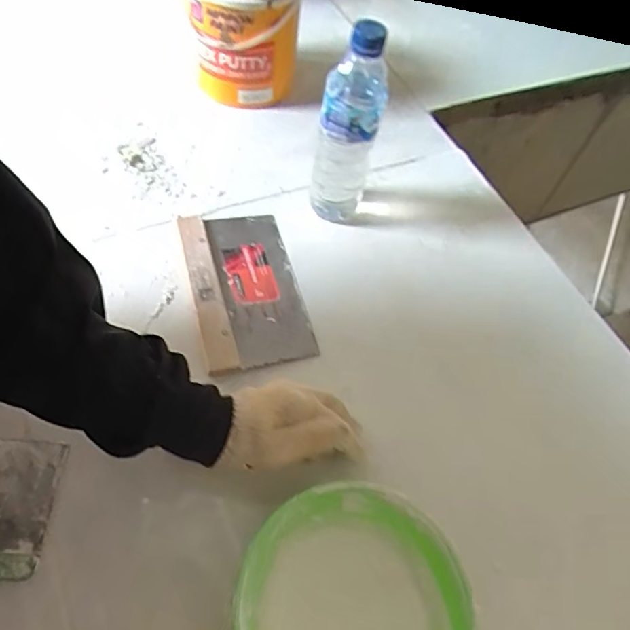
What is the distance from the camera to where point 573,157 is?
99.4 cm

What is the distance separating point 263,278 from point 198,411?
0.216 m

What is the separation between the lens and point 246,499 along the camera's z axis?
0.454 metres

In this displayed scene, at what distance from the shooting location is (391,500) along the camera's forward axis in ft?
1.312

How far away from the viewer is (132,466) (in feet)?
1.500

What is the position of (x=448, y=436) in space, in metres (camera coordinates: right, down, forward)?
(0.150, 0.137, 0.580)

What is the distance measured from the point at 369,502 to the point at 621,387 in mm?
313

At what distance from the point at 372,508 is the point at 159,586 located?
18.4 cm

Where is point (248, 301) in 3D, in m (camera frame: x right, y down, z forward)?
(-0.071, -0.015, 0.550)

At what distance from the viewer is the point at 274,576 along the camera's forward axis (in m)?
0.416

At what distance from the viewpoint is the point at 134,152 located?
656 millimetres

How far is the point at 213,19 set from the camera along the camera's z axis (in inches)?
25.19

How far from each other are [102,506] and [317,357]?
237 millimetres

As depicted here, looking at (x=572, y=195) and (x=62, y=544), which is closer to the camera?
(x=62, y=544)

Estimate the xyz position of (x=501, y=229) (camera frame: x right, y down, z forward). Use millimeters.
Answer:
(224, -103, 619)

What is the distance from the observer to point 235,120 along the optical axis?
71.6cm

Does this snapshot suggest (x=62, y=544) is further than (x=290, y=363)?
No

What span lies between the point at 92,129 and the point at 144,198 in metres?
0.440

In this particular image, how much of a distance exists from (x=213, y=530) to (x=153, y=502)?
0.191 feet

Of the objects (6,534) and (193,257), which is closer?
(6,534)

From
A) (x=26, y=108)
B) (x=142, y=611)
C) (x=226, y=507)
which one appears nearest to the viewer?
(x=142, y=611)

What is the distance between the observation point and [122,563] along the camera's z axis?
0.419 meters

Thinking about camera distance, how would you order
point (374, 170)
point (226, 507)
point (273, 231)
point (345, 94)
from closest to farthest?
point (226, 507)
point (345, 94)
point (273, 231)
point (374, 170)
